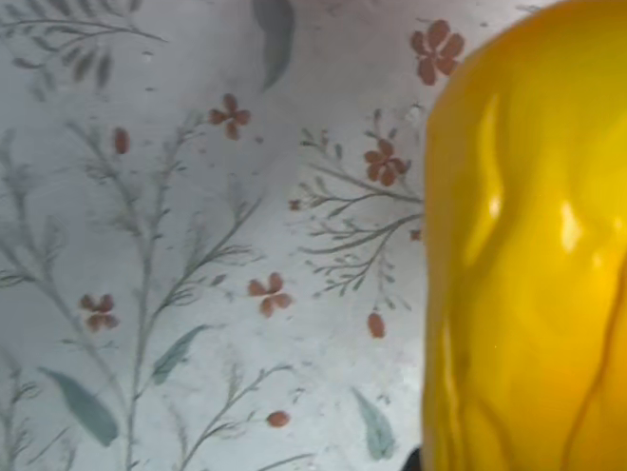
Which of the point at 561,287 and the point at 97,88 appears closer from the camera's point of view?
the point at 561,287

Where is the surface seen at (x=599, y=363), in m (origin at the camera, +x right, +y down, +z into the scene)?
(0.030, 0.013, 0.066)

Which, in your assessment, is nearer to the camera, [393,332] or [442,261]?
[442,261]

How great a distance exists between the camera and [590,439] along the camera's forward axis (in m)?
0.07

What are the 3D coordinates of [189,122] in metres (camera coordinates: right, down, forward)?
(-0.035, -0.034, 0.220)

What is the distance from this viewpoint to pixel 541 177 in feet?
0.20

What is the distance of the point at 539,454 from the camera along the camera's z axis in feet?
0.23

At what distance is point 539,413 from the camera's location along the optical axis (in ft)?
0.23

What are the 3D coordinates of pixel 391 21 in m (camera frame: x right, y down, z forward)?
(0.021, -0.056, 0.181)

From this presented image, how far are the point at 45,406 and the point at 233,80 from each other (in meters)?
0.14

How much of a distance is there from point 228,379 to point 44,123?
97mm

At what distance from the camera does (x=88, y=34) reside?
8.85 inches

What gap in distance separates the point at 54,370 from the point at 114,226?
5.8 centimetres

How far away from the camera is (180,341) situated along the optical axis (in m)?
0.25

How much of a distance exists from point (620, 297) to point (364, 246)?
147 millimetres

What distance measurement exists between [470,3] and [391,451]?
0.458ft

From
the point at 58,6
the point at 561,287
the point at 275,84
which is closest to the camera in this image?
the point at 561,287

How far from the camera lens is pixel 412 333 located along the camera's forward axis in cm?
21.2

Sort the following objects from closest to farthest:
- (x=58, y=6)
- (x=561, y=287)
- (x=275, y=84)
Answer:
(x=561, y=287)
(x=275, y=84)
(x=58, y=6)

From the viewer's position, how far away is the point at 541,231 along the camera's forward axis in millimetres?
63

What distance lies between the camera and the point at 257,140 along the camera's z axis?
212 mm

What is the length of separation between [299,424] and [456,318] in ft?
0.59
